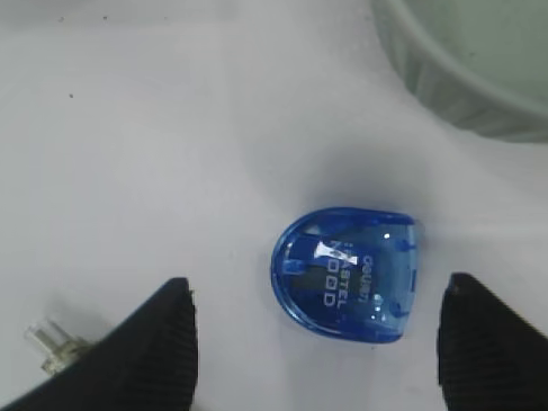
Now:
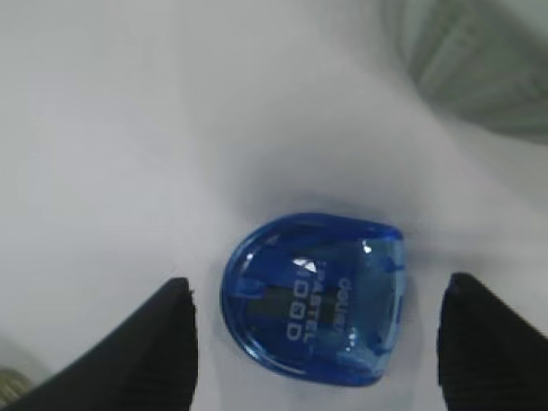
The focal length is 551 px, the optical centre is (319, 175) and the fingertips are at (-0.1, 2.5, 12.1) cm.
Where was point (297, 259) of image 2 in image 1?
[329, 243]
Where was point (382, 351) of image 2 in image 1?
[401, 314]
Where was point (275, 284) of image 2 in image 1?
[312, 263]
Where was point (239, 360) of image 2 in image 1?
[287, 324]
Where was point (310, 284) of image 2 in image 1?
[340, 261]
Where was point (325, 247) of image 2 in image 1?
[351, 232]
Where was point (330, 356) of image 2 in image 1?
[359, 319]
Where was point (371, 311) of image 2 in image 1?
[391, 282]
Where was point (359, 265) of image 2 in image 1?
[379, 245]
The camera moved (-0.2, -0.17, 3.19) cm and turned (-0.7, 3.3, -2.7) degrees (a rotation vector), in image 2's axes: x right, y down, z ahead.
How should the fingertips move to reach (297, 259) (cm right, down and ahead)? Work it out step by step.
Same point in image 1: (329, 243)
Lens distortion: small
With the camera's turn undone = (329, 243) rotated by (0.7, -3.3, 2.7) degrees = (294, 236)
Disparity in y = 236 − 259 = -23 px
Pixels from centre = 236 − 175 = 61 px
Depth = (focal length × move down − pixels from centre × move ahead) / disparity = (551 × (-0.17) − 61 × 3.19) / (-23) = (-93.67 − 194.59) / (-23) = -288.26 / (-23) = 12.5 cm
Right of the camera = (x − centre x) × depth / focal length = (297 − 319) × 12.5 / 551 = -0.5 cm
Down from the camera = (y − centre y) × depth / focal length = (259 − 175) × 12.5 / 551 = 1.9 cm
From the fingertips = (right, down, depth) − fingertips = (-0.5, 1.9, 12.5) − (-0.1, 2.5, 12.1) = (-0.4, -0.6, 0.4) cm
Between the fingers? maybe
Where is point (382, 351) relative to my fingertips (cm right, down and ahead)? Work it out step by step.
Same point in image 1: (401, 314)
Lens distortion: small
With the camera's turn undone = (401, 314) rotated by (0.7, -3.3, 2.7) degrees = (362, 309)
Disparity in y = 309 − 351 = -42 px
Pixels from centre = 309 − 175 = 134 px
Depth = (focal length × move down − pixels from centre × move ahead) / disparity = (551 × (-0.17) − 134 × 3.19) / (-42) = (-93.67 − 427.46) / (-42) = -521.13 / (-42) = 12.4 cm
Right of the camera = (x − centre x) × depth / focal length = (382 − 319) × 12.4 / 551 = 1.4 cm
Down from the camera = (y − centre y) × depth / focal length = (351 − 175) × 12.4 / 551 = 4.0 cm
From the fingertips = (right, down, depth) − fingertips = (1.4, 4.0, 12.4) − (-0.1, 2.5, 12.1) = (1.5, 1.5, 0.3) cm
Between the fingers? maybe
